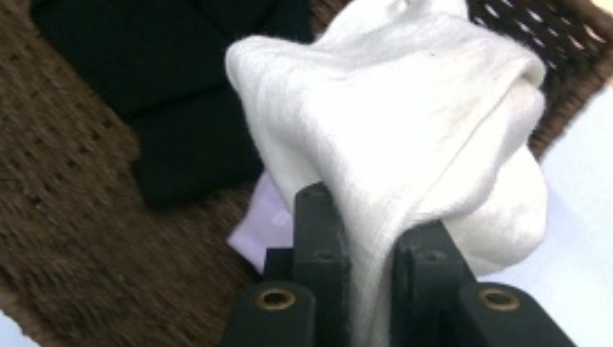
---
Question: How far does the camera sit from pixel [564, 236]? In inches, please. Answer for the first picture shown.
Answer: 12.4 inches

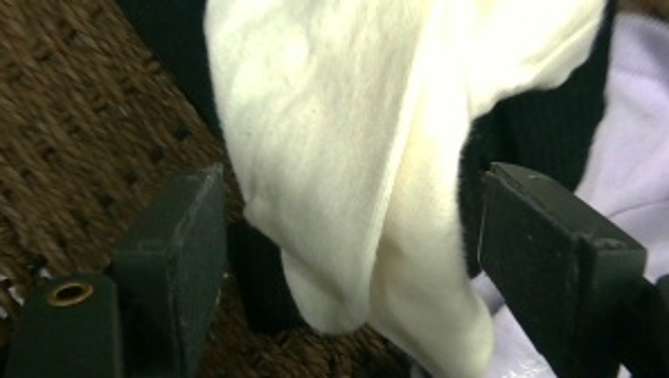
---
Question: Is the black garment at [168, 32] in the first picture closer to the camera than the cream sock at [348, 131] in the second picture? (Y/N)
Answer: N

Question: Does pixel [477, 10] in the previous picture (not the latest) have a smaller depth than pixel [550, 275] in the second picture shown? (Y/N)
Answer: N

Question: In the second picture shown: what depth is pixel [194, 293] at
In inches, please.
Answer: 3.0 inches

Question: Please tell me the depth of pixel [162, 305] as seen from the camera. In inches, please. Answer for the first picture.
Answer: 11.8 inches

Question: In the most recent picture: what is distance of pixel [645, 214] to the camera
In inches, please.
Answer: 6.4 inches

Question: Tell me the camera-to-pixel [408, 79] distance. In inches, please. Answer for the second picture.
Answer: 3.7 inches

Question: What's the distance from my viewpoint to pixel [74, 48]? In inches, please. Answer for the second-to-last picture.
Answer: 12.5 inches

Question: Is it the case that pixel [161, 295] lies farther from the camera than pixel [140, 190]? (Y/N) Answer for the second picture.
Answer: N

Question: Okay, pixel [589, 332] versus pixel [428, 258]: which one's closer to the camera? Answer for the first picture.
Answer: pixel [428, 258]

